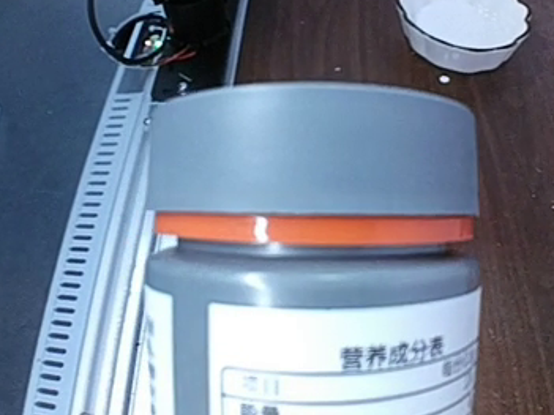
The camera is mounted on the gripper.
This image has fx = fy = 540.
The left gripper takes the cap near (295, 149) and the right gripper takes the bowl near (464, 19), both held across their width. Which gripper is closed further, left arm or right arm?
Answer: Left arm.
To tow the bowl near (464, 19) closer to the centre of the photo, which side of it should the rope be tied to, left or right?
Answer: Left.
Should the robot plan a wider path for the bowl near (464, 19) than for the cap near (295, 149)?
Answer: Yes.
